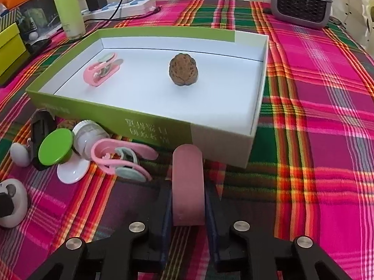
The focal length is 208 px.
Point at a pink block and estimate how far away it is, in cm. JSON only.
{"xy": [187, 184], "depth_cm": 11.3}
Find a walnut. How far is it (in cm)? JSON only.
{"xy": [184, 69], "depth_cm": 18.7}
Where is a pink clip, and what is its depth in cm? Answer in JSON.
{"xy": [102, 72], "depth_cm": 21.9}
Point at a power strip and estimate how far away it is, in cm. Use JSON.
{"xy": [119, 6], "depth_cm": 39.7}
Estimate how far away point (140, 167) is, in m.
0.129
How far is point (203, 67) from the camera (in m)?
0.220
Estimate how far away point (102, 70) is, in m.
0.219
